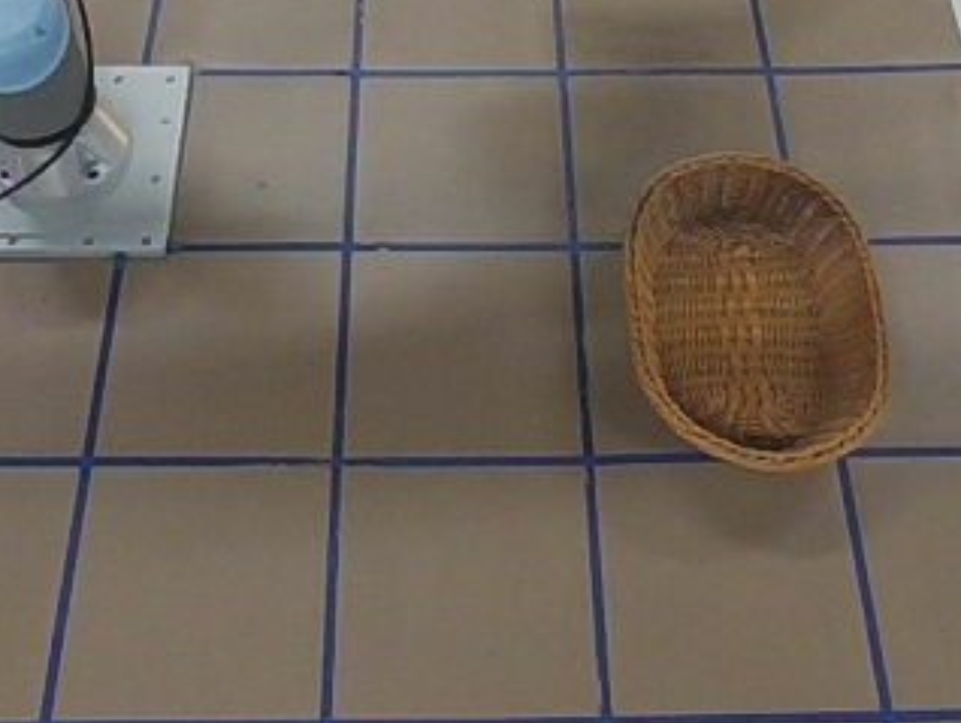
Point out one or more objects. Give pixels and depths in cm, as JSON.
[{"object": "wicker basket", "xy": [775, 358], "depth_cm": 109.6}]
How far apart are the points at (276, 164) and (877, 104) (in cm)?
68.3
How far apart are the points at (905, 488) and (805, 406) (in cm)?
11.6
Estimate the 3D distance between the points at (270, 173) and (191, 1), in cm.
27.9
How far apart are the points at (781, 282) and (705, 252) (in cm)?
8.2
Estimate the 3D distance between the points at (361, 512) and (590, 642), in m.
0.238
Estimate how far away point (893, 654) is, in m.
0.972
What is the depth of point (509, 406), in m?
1.089
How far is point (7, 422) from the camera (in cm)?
108.6
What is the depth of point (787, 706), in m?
0.950
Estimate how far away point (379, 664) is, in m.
0.971
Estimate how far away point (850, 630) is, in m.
0.980
